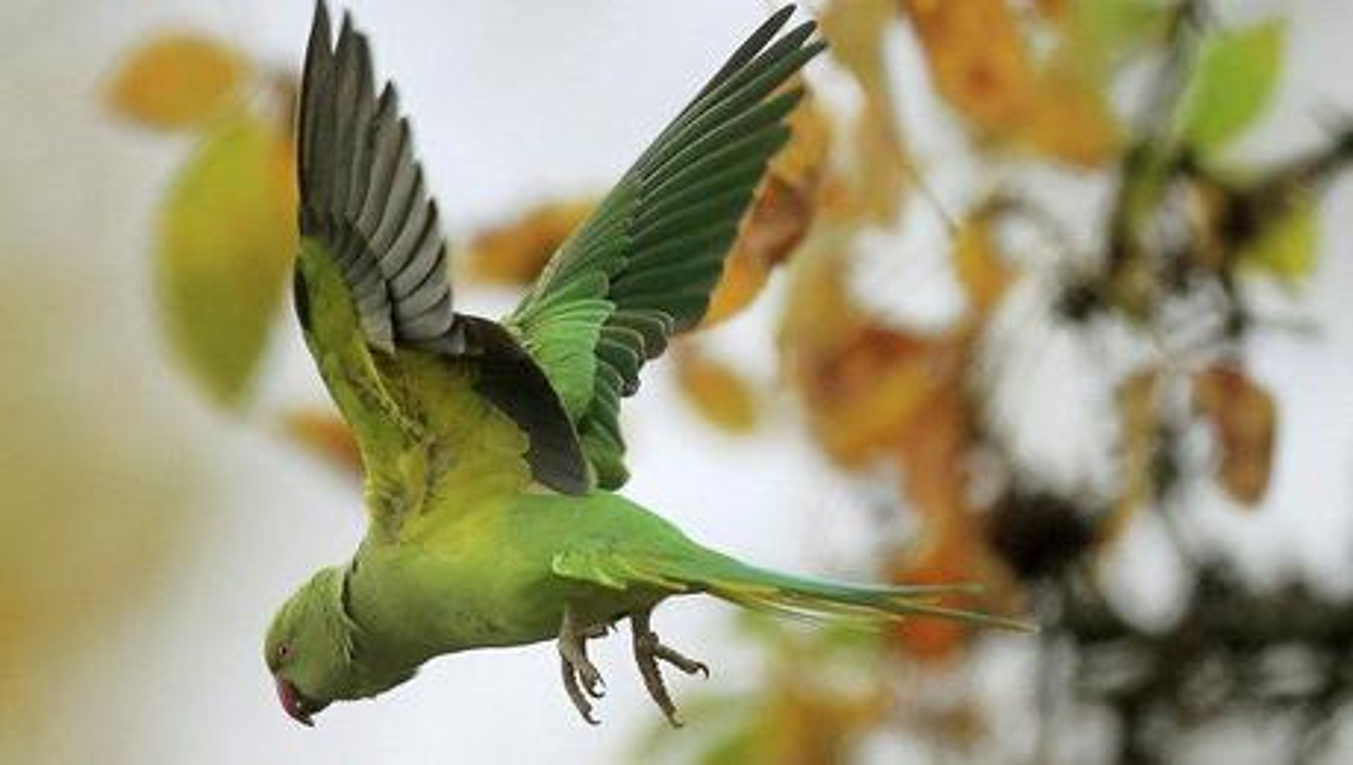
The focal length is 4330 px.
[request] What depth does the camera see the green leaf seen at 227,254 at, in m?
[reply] 2.149 metres
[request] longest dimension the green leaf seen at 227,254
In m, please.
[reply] 0.140 metres
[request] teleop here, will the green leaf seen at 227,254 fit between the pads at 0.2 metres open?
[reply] yes
